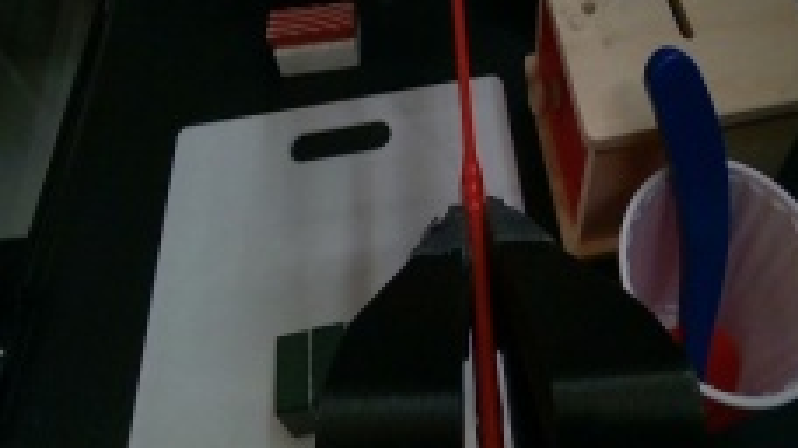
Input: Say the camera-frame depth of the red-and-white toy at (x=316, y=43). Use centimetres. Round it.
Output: It's 47 centimetres away.
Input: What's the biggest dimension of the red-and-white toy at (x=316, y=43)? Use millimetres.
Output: I'd put the red-and-white toy at (x=316, y=43) at 77 millimetres.
